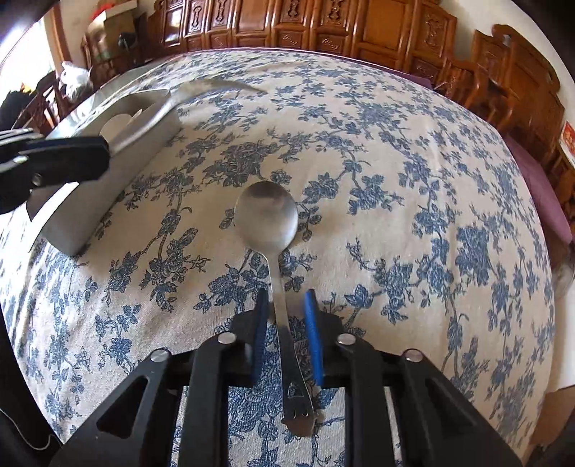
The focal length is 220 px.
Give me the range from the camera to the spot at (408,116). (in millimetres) approx. 250 mm
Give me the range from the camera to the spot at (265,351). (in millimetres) approx. 114 mm
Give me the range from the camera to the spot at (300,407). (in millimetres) approx. 98 mm
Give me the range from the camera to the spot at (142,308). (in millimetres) approx. 123 mm
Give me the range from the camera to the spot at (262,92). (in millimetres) approx. 266 mm
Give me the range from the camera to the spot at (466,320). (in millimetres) approx. 117 mm
